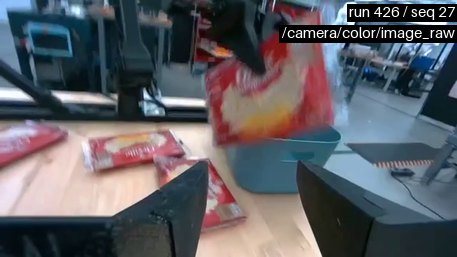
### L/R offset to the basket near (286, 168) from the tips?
Right: 8.0 centimeters

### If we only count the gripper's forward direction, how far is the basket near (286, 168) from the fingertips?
22.5 centimeters

